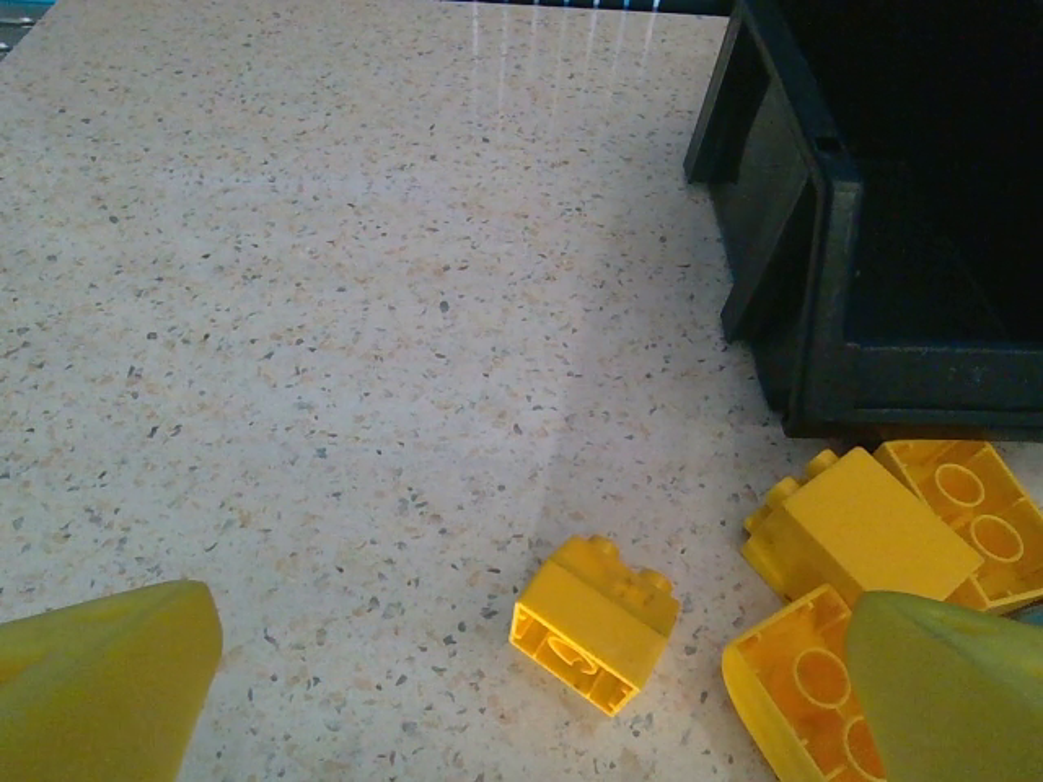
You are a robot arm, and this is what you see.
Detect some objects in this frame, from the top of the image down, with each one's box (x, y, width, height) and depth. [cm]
1. black plastic bin: [684, 0, 359, 438], 29.3 cm
2. yellow toy brick: [875, 440, 168, 173], 17.4 cm
3. yellow toy brick: [743, 448, 240, 156], 15.3 cm
4. yellow toy brick: [510, 536, 168, 179], 13.5 cm
5. yellow toy brick: [722, 585, 163, 197], 14.0 cm

